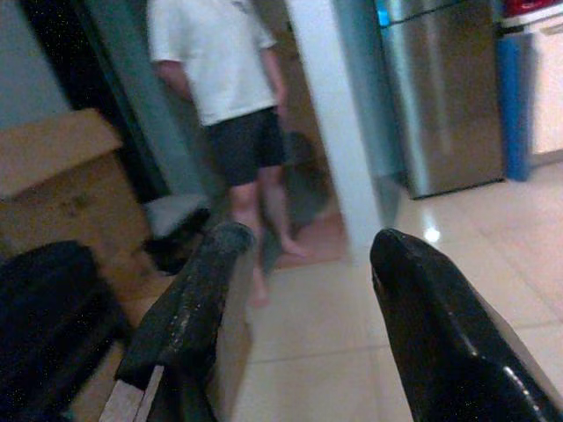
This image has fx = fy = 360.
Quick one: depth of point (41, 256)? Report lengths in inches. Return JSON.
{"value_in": 31.6}
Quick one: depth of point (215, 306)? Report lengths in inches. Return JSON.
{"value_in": 2.6}
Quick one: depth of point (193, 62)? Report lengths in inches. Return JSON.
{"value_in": 45.7}
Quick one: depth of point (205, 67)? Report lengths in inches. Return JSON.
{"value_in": 45.9}
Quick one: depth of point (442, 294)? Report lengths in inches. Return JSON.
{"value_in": 2.7}
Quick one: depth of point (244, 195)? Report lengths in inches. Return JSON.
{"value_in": 52.0}
